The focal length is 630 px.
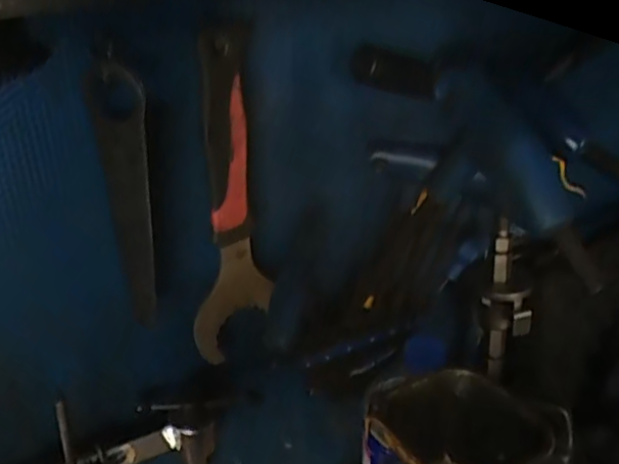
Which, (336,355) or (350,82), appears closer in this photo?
(350,82)

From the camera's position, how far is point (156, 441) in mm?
475

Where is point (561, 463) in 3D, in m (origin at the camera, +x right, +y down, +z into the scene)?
(0.232, 0.213, 0.579)

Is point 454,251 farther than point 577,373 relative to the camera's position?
No

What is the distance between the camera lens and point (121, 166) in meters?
0.387

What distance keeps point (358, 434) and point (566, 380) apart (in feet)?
0.782

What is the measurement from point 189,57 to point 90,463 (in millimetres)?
289

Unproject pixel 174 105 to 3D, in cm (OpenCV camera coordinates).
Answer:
(-8.8, -8.2, 40.7)

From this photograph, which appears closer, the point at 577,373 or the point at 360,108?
the point at 360,108

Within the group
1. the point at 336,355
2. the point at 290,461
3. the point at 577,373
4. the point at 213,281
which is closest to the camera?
the point at 213,281

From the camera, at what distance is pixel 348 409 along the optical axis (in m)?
0.594

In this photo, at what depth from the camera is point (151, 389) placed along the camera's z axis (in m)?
0.477

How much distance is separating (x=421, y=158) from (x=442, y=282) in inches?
8.21

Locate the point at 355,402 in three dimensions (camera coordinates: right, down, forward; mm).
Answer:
(43, 158, 585)

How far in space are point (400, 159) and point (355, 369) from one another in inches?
8.83

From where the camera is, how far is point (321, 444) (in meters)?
0.619

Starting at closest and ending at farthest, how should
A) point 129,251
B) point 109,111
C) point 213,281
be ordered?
1. point 109,111
2. point 129,251
3. point 213,281

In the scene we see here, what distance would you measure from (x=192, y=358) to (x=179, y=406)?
37 mm

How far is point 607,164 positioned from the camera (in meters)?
0.694

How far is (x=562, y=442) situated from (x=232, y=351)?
321 millimetres

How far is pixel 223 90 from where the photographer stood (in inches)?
15.82

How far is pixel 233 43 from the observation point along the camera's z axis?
39.4 centimetres

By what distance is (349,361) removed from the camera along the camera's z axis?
1.731 ft
